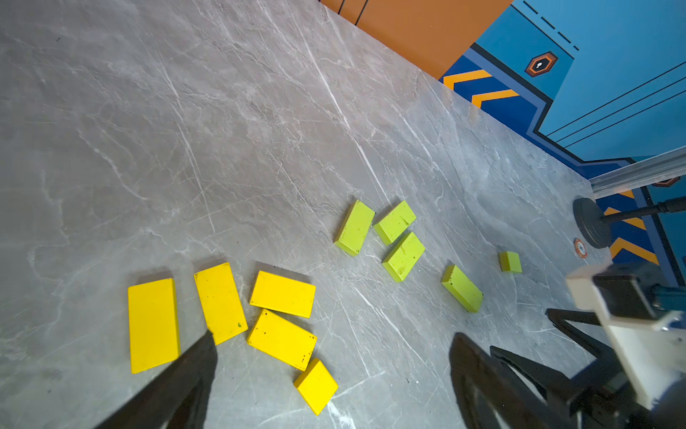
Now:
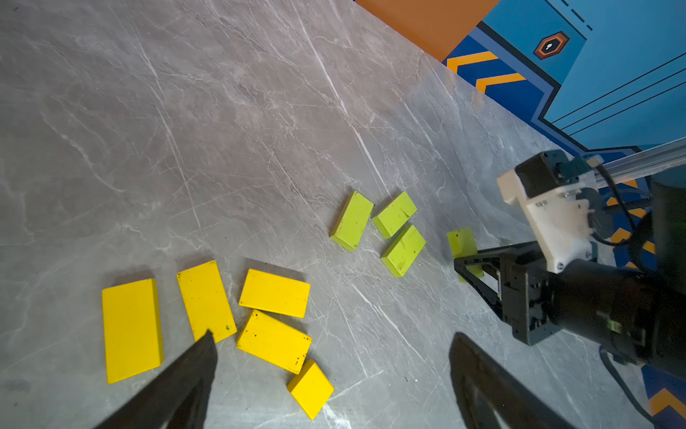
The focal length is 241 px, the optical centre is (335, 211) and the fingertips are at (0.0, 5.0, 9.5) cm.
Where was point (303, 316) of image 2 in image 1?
[309, 316]
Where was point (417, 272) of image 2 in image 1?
[417, 277]
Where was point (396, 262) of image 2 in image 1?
[396, 267]
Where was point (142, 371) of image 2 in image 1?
[161, 363]
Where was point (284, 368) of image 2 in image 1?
[291, 364]
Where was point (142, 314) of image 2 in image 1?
[163, 310]
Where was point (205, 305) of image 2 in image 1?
[219, 304]
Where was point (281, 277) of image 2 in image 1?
[289, 279]
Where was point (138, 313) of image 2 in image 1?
[158, 310]
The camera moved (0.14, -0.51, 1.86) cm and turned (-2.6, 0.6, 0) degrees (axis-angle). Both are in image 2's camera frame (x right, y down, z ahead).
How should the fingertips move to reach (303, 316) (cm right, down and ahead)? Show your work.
Match in image 1: (309, 316)
Lens distortion: small
With the camera's turn undone = (309, 316) rotated by (2.6, -0.6, 0) degrees = (307, 303)
Shift in y = 303 - 316 = -13 px
Pixels from centre = 303 - 211 = 92 px
Depth = (focal length · move down - pixels from centre · move ahead) / shift = (241 · (-0.51) - 92 · 1.86) / (-13) = (-122.91 - 171.12) / (-13) = -294.03 / (-13) = 22.6 cm
Right of the camera ≈ -3.0 cm
Down from the camera ≈ 9.3 cm
From the fingertips = (right, down, depth) - fingertips = (-3.0, 9.3, 22.6) - (0.0, 5.0, 9.5) = (-3.0, 4.3, 13.1) cm
Between the fingers? no
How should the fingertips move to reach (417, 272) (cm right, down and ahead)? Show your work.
Match in image 1: (417, 277)
Lens distortion: small
With the camera's turn undone = (417, 277) rotated by (2.6, -0.6, 0) degrees = (413, 265)
Shift in y = 265 - 272 = -7 px, too small to triangulate
Depth ≈ 30.9 cm
Right of the camera ≈ 10.6 cm
Down from the camera ≈ 7.4 cm
From the fingertips = (right, down, depth) - fingertips = (10.6, 7.4, 30.9) - (0.0, 5.0, 9.5) = (10.6, 2.4, 21.4) cm
Between the fingers? no
